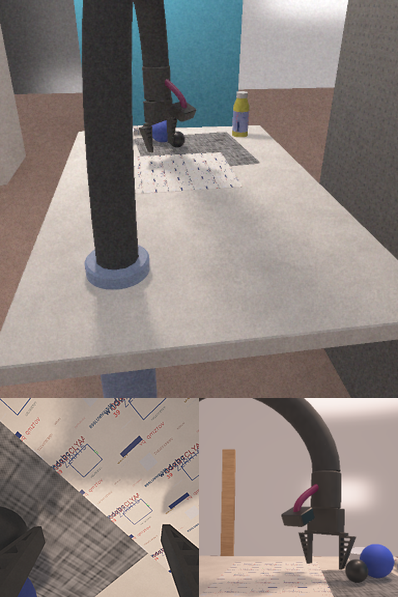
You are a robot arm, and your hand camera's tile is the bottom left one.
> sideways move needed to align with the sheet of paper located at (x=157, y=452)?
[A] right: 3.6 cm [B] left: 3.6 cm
A
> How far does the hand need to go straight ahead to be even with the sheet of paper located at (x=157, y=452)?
2.1 cm
